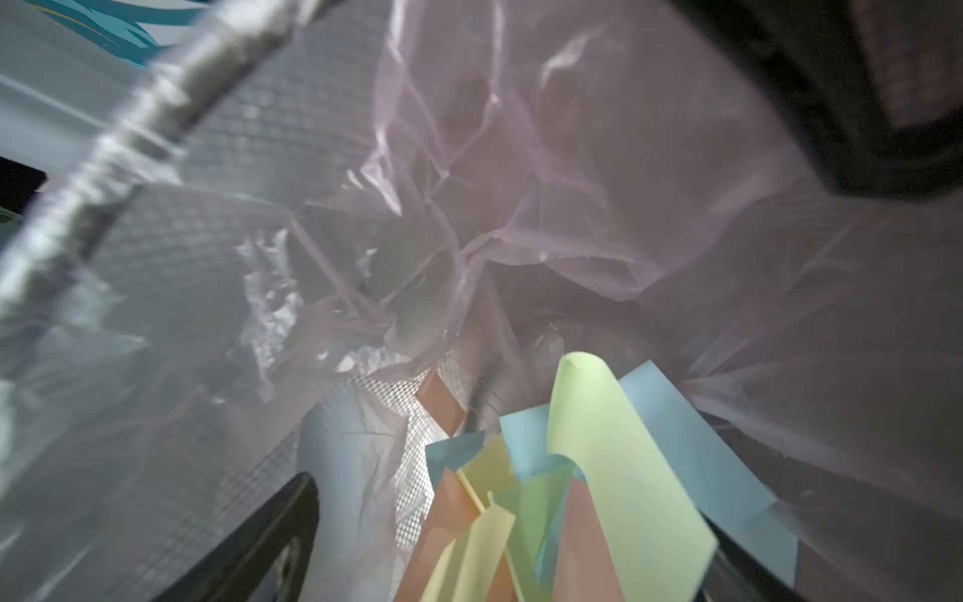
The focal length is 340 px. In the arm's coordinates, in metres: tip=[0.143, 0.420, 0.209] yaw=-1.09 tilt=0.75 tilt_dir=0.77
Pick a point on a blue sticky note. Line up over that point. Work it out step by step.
Blue sticky note: pixel (449, 454)
Going straight down, the gripper lands at: (522, 437)
Gap right in the image ≈ -0.042 m
Gap up in the image ≈ -0.010 m
Image right, in the arm's axes = (cos(yaw), sin(yaw)) = (cos(-1.09), sin(-1.09)) = (0.462, -0.887)
Image up, in the arm's axes = (-sin(yaw), cos(yaw)) = (0.887, 0.462)
Move = gap right × image right + gap up × image up = -0.042 × (0.462, -0.887) + (-0.010) × (0.887, 0.462) = (-0.028, 0.033) m
New position = tip + move = (0.143, 0.420) + (-0.028, 0.033) = (0.115, 0.453) m
Distance to move = √((-0.028)² + 0.033²) = 0.043 m
Lined up before moving (within 0.02 m)? 0.043 ≥ 0.02, so no
